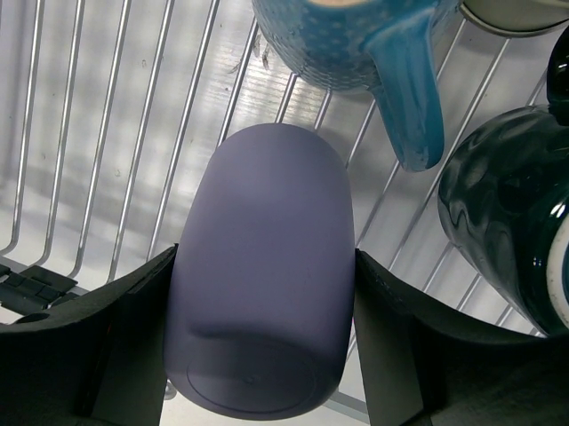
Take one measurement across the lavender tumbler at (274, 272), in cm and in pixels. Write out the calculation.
Actual size ~ 6.0 cm
Endpoints: (175, 261), (354, 282)
Size in pixels = sqrt((354 - 175)**2 + (282 - 261)**2) = 180 px
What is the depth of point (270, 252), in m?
0.104
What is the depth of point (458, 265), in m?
0.242
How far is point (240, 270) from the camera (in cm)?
10.0
